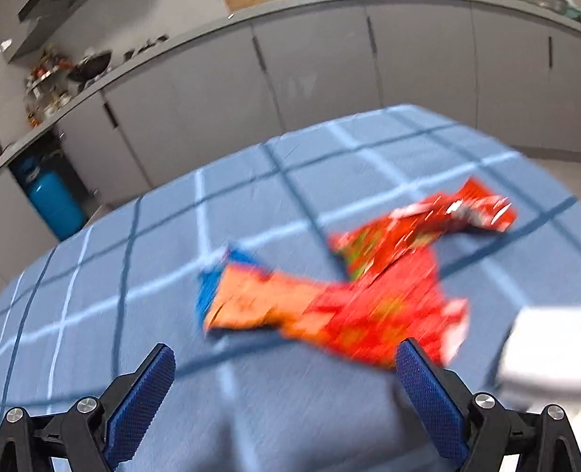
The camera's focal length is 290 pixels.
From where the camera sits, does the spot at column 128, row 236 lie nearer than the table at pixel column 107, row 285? no
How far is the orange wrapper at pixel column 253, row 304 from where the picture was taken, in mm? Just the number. 182
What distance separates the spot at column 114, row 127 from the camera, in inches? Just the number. 49.1
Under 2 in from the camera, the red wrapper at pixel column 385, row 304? no
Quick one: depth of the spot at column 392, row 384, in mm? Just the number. 146
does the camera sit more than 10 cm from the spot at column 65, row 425 no
